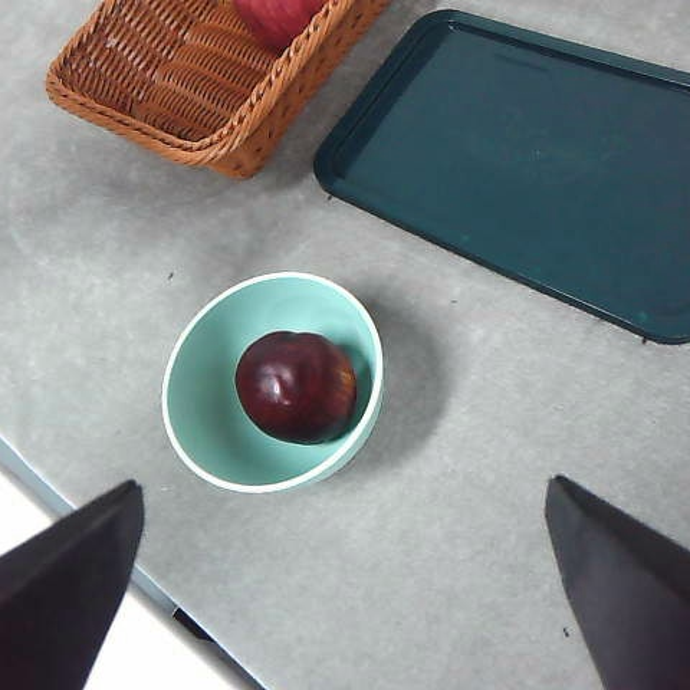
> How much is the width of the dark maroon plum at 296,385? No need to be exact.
About 6 cm.
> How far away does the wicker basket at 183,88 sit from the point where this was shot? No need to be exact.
Maybe 51 cm.
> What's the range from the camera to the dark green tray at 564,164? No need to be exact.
Roughly 39 cm from the viewpoint.
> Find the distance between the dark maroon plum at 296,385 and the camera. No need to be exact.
Estimated at 32 cm.
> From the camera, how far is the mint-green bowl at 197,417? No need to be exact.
Roughly 35 cm.
